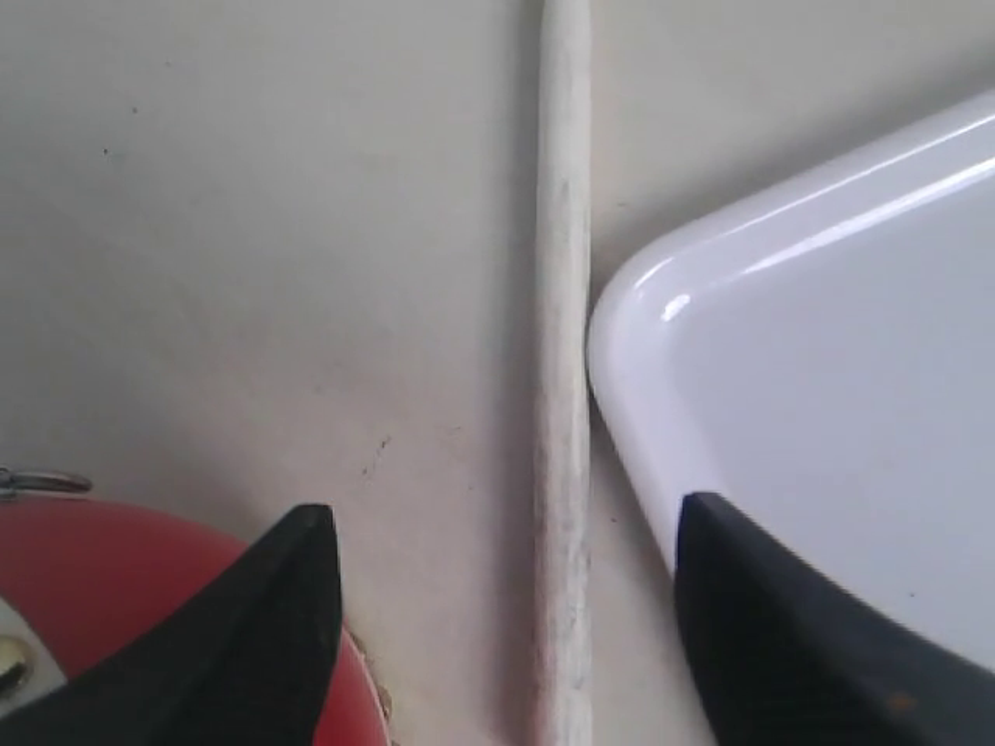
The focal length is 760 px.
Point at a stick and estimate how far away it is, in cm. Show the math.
Location: (562, 390)
Edges: (538, 372), (585, 372)
Size in the image = 585 - 538 = 47 px
Physical size ≈ 1.1 cm
Distance from the camera = focal length × physical size / size in the image = 760 × 1.1 / 47 = 17.8 cm
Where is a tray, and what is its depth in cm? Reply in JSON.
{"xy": [809, 390], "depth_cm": 17.9}
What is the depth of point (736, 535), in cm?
10.0
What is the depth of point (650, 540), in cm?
18.1
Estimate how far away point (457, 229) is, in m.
0.213
